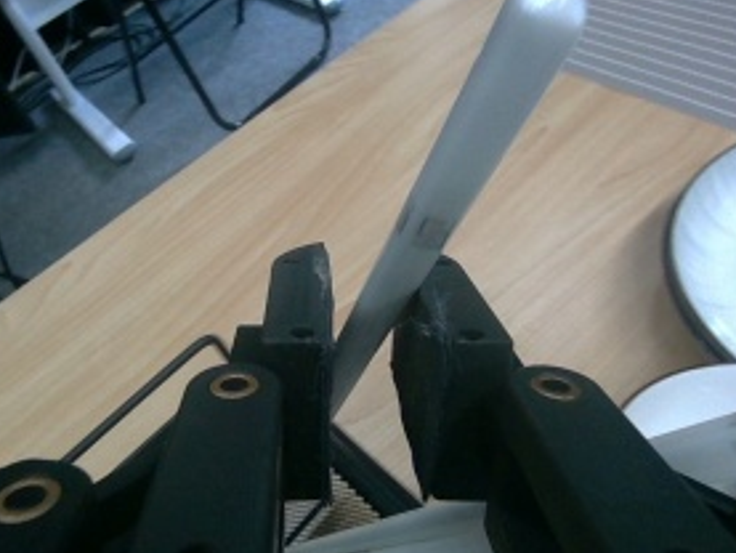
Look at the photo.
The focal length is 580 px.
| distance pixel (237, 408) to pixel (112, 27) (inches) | 84.9 |
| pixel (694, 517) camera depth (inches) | 2.2 |
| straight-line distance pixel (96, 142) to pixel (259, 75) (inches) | 19.0 |
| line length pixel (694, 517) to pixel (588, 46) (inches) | 17.6 |
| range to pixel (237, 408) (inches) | 2.6 |
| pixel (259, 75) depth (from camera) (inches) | 62.3 |
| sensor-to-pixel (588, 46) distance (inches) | 17.2 |
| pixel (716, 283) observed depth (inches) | 11.4 |
